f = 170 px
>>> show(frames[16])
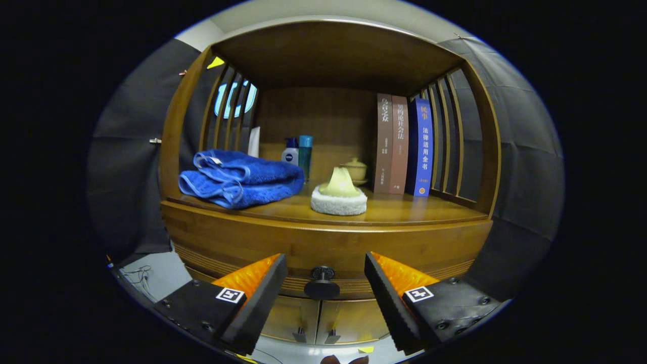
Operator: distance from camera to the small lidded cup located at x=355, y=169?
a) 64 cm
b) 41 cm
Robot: b) 41 cm
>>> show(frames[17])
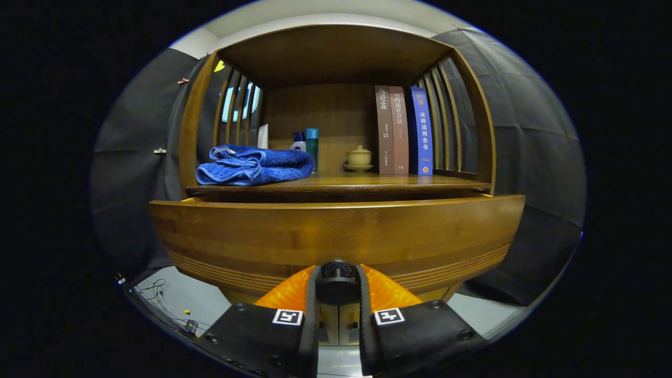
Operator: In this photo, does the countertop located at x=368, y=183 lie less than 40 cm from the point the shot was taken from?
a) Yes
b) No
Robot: a) Yes
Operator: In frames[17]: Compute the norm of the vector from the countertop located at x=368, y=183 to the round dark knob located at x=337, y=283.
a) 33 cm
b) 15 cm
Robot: b) 15 cm
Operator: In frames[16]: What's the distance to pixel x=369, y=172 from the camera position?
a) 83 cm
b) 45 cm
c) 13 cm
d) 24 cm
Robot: b) 45 cm
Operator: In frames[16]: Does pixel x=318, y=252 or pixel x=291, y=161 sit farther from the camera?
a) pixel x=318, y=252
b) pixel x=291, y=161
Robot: b) pixel x=291, y=161
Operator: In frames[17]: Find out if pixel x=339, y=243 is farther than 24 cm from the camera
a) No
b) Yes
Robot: a) No
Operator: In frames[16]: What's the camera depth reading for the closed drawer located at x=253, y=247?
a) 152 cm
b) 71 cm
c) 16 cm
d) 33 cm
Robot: c) 16 cm
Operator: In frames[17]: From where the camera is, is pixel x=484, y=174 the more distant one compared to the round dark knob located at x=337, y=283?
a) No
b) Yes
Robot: b) Yes
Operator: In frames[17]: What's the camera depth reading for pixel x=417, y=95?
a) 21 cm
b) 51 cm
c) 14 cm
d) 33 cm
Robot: d) 33 cm
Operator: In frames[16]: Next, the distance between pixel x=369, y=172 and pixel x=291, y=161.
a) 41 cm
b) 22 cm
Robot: b) 22 cm
